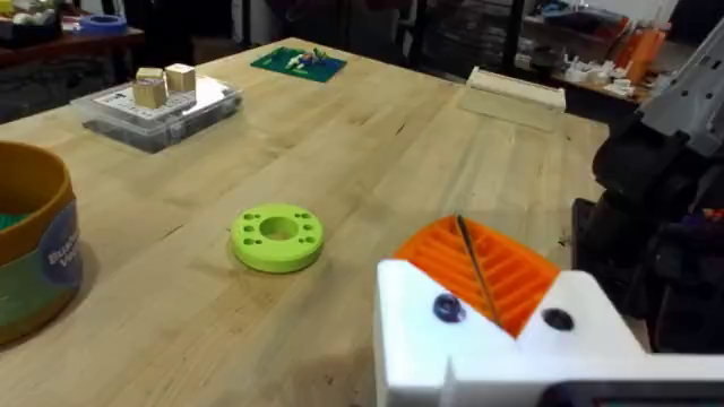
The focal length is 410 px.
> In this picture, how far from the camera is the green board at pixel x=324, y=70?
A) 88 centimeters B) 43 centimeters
A
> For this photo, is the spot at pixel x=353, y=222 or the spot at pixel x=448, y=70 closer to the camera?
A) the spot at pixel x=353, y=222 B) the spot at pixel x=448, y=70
A
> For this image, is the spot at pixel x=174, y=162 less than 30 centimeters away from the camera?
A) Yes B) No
B
